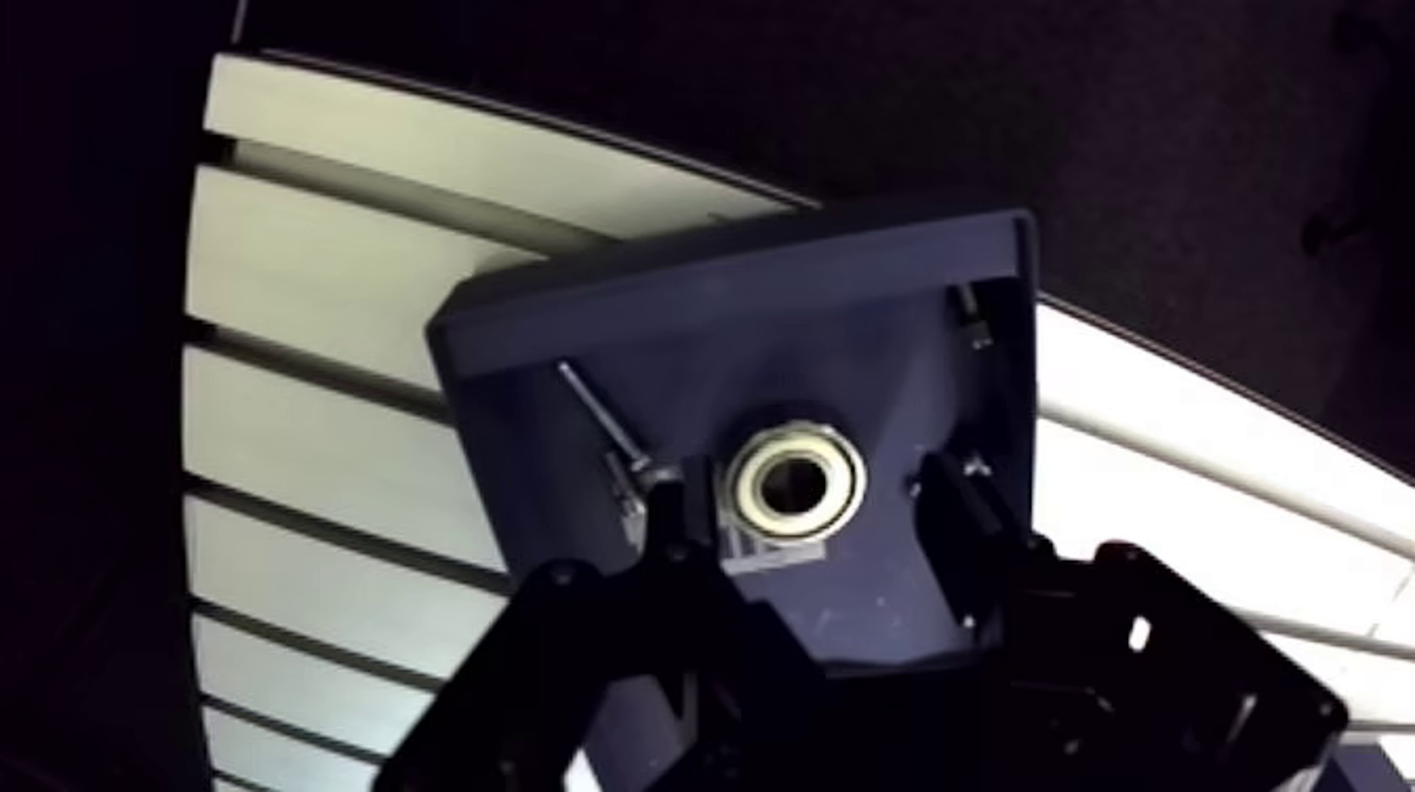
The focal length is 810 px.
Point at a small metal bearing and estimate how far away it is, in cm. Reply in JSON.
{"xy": [792, 483], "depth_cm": 19.3}
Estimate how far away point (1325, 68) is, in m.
0.888
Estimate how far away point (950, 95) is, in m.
0.937
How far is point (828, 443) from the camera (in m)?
0.187
